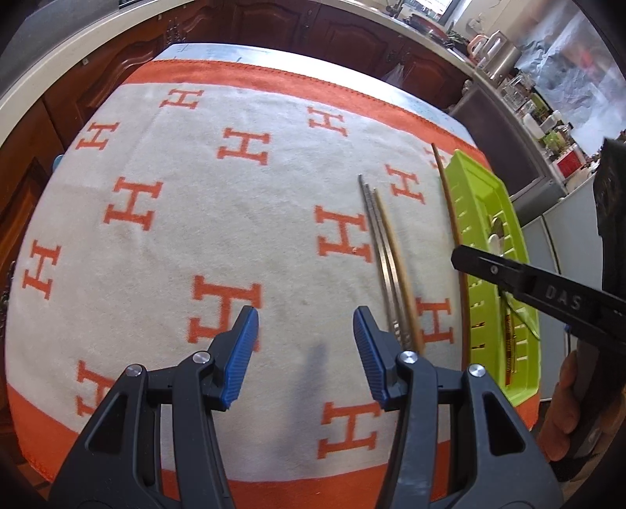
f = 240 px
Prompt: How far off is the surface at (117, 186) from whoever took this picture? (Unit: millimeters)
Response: 152 millimeters

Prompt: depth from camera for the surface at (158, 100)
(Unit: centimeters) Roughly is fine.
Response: 20 centimeters

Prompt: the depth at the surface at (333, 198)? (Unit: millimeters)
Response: 207 millimeters

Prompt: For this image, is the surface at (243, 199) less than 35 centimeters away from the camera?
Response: yes

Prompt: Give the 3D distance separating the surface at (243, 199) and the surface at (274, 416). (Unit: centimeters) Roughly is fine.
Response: 16 centimeters

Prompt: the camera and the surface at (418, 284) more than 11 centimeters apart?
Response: yes

